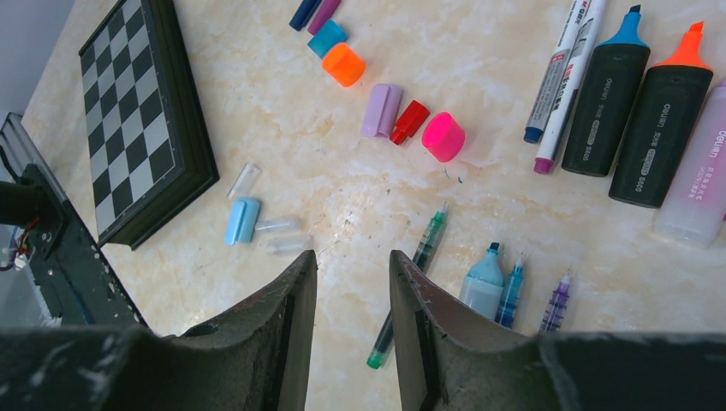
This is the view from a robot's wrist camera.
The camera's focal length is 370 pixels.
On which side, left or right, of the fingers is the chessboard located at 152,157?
left
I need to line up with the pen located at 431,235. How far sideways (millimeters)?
right by 51 mm
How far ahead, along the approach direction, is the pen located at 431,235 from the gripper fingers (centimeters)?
6.8 cm
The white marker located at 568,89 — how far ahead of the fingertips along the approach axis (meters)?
0.116 m
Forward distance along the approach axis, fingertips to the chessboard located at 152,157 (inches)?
8.0 in
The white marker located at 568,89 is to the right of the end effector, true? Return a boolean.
true
